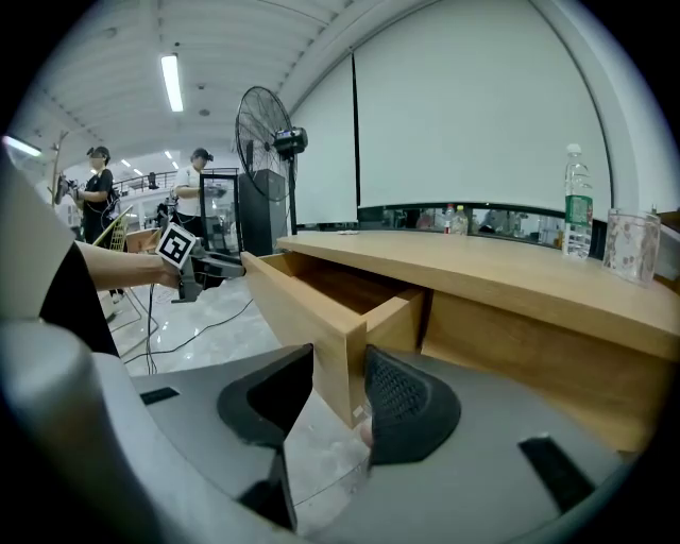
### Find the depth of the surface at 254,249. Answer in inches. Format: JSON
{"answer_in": 60.4}

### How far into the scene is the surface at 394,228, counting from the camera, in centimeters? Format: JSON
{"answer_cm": 130.0}

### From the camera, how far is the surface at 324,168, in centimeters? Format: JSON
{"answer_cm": 168.2}

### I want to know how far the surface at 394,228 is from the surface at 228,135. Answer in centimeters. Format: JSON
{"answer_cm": 415.5}

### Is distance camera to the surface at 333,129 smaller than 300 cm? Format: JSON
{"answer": true}

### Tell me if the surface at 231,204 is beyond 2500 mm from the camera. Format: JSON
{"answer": false}

